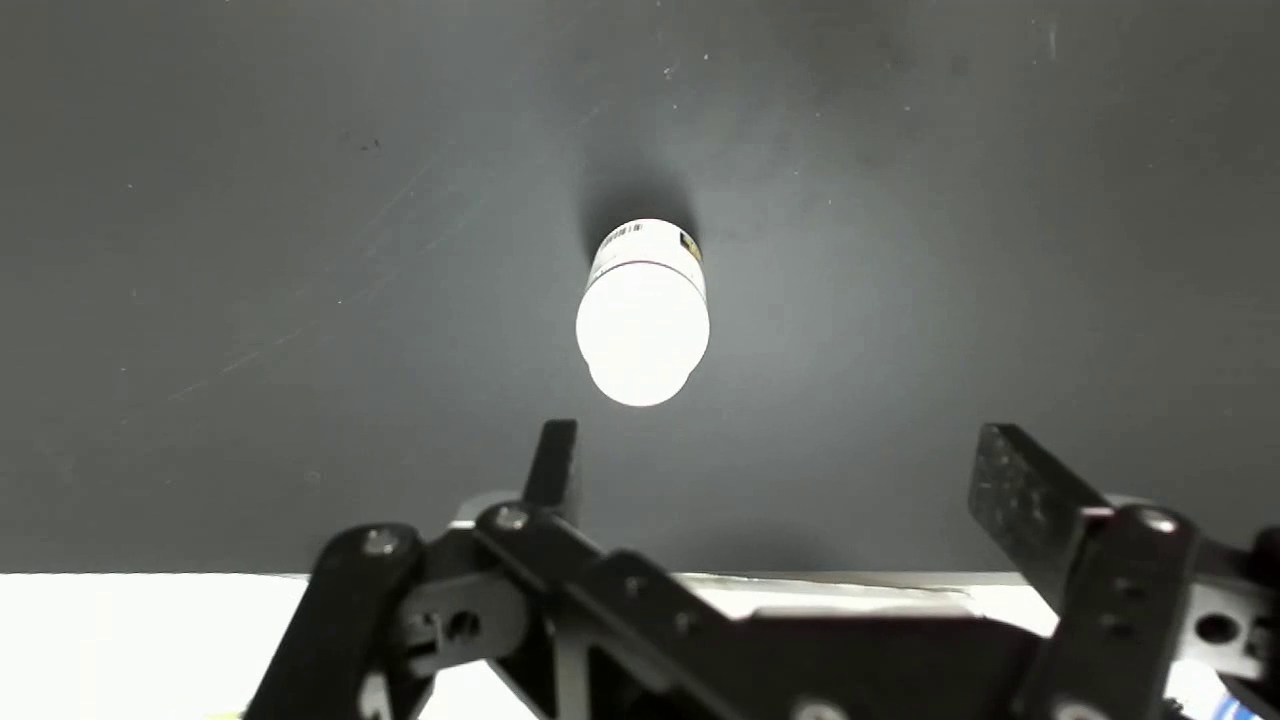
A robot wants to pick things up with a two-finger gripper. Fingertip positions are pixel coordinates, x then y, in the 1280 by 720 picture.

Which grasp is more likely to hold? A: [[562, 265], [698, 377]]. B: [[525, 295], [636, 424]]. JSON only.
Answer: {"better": "A", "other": "slips"}

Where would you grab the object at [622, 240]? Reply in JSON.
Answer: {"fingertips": [[557, 308], [732, 324]]}

